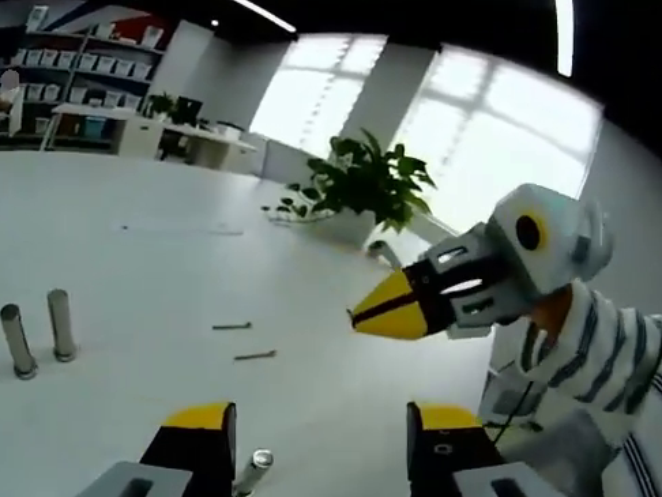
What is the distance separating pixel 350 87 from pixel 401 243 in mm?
2547

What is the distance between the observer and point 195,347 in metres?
0.263

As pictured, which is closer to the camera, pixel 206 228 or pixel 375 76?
pixel 206 228

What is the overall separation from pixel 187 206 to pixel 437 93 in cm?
271.2

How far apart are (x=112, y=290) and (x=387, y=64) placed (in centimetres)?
332.0

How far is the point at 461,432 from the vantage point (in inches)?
2.89

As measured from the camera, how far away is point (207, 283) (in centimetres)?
37.8

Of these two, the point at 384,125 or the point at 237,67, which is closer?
the point at 384,125

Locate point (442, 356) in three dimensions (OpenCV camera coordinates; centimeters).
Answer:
(21.5, 20.0, 49.4)

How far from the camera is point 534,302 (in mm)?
168

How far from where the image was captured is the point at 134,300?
274mm

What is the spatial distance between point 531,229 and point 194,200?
2.310 ft

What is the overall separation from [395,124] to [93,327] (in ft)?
9.508

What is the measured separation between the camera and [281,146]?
142.1cm

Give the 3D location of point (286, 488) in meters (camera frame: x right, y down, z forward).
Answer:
(-0.033, 0.186, 0.165)

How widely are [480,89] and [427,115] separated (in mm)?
625

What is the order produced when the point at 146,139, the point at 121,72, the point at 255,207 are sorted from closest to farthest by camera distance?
1. the point at 255,207
2. the point at 146,139
3. the point at 121,72

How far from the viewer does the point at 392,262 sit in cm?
89.3

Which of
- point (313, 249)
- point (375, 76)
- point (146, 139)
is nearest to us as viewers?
point (313, 249)

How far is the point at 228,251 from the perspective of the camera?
501mm

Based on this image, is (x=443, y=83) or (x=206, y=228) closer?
(x=206, y=228)

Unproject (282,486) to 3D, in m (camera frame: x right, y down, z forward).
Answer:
(-0.036, 0.185, 0.165)

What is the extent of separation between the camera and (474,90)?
2.206 m
